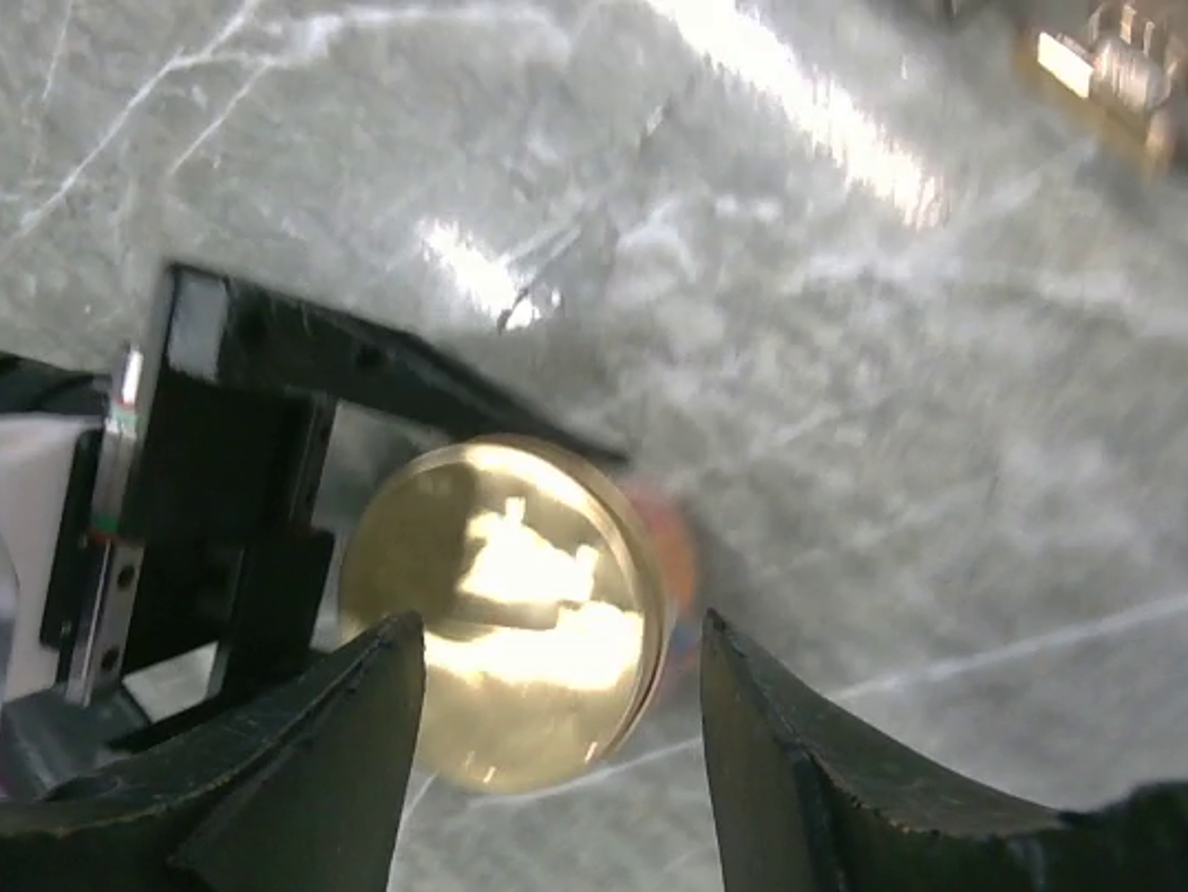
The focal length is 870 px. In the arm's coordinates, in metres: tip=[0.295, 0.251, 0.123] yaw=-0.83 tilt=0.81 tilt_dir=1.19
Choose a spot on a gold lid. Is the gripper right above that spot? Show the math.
Gold lid: at (520, 557)
Where the gripper would land: (652, 580)
Gap right in the picture ≈ -0.031 m
Gap up in the picture ≈ 0.003 m
Picture right, in the arm's axes = (cos(yaw), sin(yaw)) = (cos(-0.83), sin(-0.83)) = (0.675, -0.738)
Picture up, in the arm's axes = (-sin(yaw), cos(yaw)) = (0.738, 0.675)
Move = gap right × picture right + gap up × picture up = -0.031 × (0.675, -0.738) + 0.003 × (0.738, 0.675) = (-0.019, 0.025) m
Target = tip + move = (0.295, 0.251) + (-0.019, 0.025) = (0.276, 0.276) m
Length of the move = √((-0.019)² + 0.025²) = 0.031 m
Lined up (within 0.02 m)? 0.031 ≥ 0.02, so no
